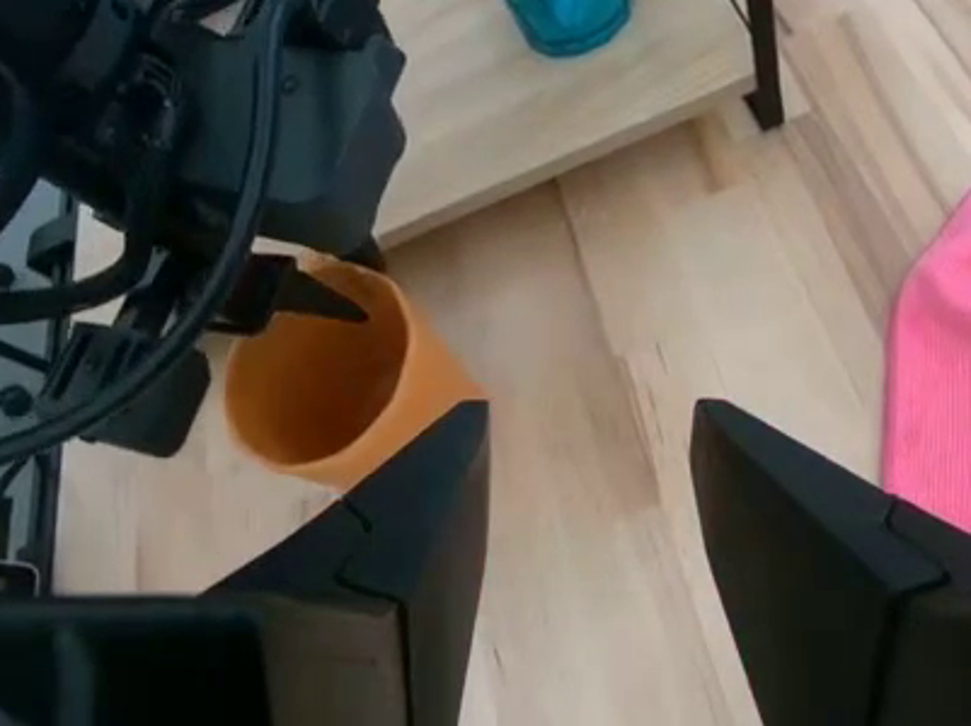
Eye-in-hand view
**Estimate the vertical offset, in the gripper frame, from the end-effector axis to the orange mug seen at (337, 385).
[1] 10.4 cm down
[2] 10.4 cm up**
1

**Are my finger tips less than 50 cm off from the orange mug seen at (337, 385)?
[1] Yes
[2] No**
1

